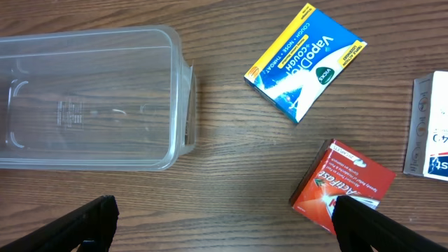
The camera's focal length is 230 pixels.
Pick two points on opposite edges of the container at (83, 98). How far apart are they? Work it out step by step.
Actual size ≈ 13.3 cm
Opposite edges: (98, 30), (98, 169)
Apparent size = 169 - 30 = 139 px
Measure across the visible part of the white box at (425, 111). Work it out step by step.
Actual size ≈ 10.5 cm
Opposite edges: (425, 76), (425, 176)
Apparent size = 176 - 76 = 100 px
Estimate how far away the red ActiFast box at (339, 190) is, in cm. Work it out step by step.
Actual size ≈ 8.4 cm
Opposite edges: (319, 224), (362, 155)
Apparent size = √((362 - 319)² + (224 - 155)²) = 81 px
Depth = focal length · actual size / apparent size = 230 · 8.4 / 81 = 23.9 cm
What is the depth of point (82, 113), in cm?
32.5
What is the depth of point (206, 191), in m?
0.288
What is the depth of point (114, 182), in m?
0.309
